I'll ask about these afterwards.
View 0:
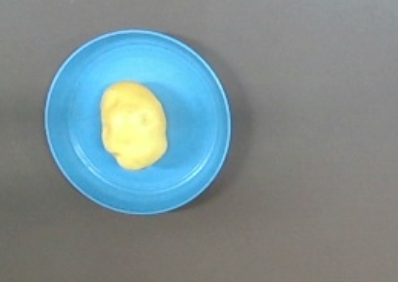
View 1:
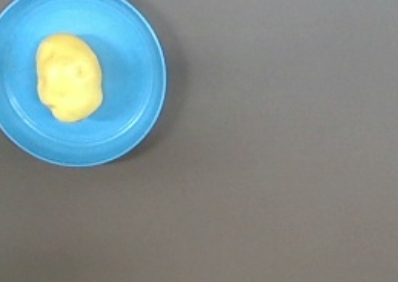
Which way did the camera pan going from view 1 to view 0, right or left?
Left.
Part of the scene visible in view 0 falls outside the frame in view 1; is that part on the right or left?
Left.
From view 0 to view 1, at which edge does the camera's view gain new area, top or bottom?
Bottom.
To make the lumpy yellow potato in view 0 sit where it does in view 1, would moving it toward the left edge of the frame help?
Yes.
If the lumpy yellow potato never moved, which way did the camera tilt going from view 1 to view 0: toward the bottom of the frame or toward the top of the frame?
Toward the top of the frame.
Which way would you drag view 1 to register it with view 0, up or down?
Down.
